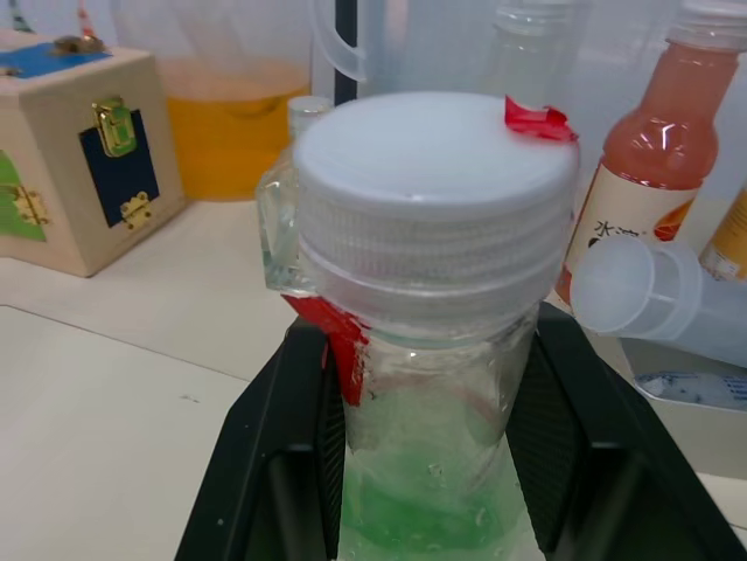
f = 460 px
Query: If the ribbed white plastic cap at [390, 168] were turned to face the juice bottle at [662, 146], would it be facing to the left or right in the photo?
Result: right
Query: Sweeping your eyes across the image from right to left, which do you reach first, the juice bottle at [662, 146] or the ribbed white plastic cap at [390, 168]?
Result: the juice bottle
